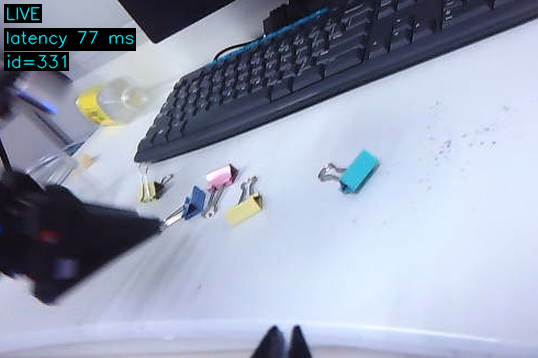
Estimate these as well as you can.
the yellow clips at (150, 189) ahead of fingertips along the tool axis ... 30.5 cm
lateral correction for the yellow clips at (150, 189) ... left
